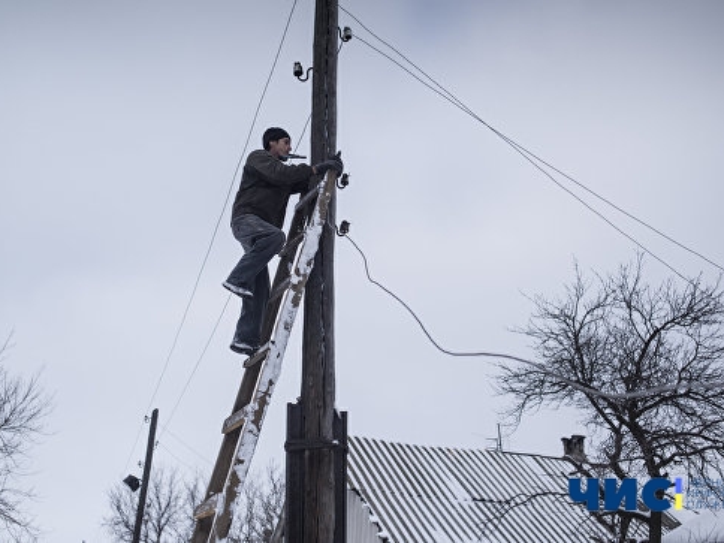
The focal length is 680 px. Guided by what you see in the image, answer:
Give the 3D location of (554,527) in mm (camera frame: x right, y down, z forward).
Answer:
(4302, 5733, 15496)

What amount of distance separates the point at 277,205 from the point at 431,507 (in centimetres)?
1084

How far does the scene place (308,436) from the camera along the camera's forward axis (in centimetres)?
425

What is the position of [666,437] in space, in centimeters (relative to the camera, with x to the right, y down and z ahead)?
(534, 292, 1221)

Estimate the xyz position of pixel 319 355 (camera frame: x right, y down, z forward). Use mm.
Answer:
(-276, 539, 4404)

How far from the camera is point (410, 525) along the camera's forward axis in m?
13.3

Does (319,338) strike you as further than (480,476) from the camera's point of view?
No

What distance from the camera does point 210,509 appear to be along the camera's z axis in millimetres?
3352

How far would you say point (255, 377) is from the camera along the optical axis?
4.05 meters

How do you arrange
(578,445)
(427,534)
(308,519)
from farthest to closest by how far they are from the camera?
(578,445), (427,534), (308,519)

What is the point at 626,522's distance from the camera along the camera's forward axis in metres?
12.7

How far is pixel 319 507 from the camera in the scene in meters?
4.13

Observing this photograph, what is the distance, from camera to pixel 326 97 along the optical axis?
5181 mm

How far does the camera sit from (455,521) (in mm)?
14033

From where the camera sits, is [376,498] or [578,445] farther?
[578,445]

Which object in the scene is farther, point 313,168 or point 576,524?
point 576,524

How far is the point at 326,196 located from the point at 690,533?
13.8m

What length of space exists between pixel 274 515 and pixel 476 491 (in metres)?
34.5

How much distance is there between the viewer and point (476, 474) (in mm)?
16602

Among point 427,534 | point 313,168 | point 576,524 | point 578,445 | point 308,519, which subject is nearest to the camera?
point 308,519

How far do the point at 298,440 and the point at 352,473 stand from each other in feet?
34.4

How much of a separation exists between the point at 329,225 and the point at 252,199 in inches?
26.4

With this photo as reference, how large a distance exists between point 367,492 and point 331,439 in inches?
396
